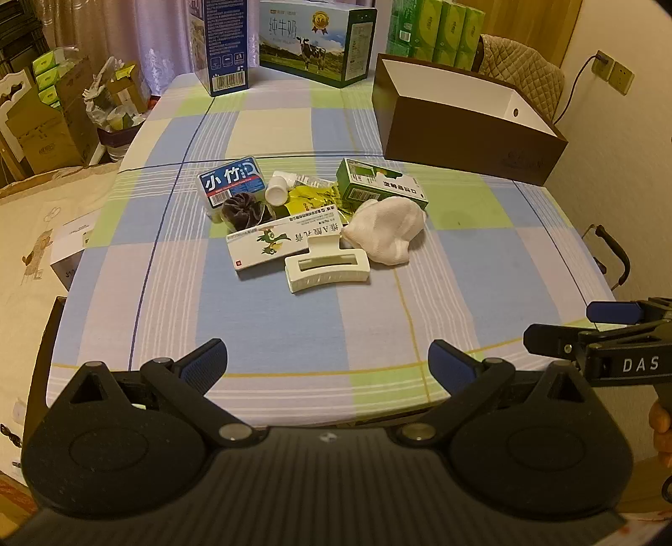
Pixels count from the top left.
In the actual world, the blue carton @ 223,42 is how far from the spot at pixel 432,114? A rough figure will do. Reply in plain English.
Straight-line distance, the blue carton @ 223,42 to the spot at pixel 432,114: 46 cm.
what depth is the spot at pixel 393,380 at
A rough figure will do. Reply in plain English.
The camera is separated from the spot at pixel 393,380 by 28 cm.
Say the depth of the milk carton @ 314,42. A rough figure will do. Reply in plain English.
Along the camera's viewing axis, the milk carton @ 314,42 is 60 cm out.
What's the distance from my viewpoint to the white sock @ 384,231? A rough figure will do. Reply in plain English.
The estimated depth of the white sock @ 384,231 from the camera is 34 cm.
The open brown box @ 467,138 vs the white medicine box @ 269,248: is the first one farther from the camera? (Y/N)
Y
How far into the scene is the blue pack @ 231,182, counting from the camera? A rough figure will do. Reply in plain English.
The blue pack @ 231,182 lies at roughly 37 cm from the camera.
